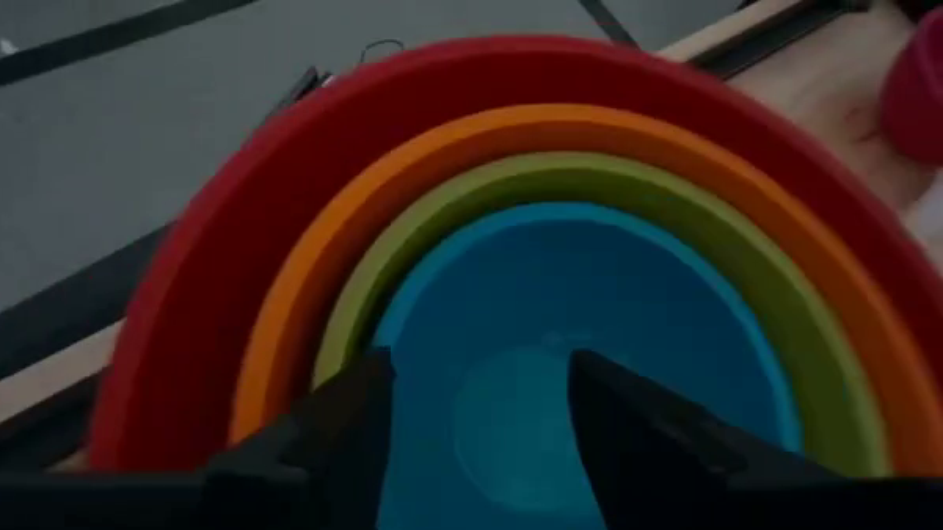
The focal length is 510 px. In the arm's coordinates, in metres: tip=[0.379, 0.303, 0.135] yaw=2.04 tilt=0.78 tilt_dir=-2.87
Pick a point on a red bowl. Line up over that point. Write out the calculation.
Red bowl: at (163, 408)
Where the gripper would land: (436, 424)
Offset right in the image ≈ -0.073 m
Offset up in the image ≈ -0.005 m (measured in the arm's xy plane; from this camera angle, the point appears above the landing spot)
Image right, in the arm's axes = (cos(yaw), sin(yaw)) = (cos(2.04), sin(2.04)) = (-0.452, 0.892)
Image up, in the arm's axes = (-sin(yaw), cos(yaw)) = (-0.892, -0.452)
Move = offset right · image right + offset up · image up = -0.073 · (-0.452, 0.892) + (-0.005) · (-0.892, -0.452) = (0.037, -0.063) m
Goal = tip + move = (0.379, 0.303) + (0.037, -0.063) = (0.416, 0.240) m
Distance to move = √(0.037² + (-0.063)²) = 0.073 m
Lined up before the move (within 0.02 m)? 0.073 ≥ 0.02, so no
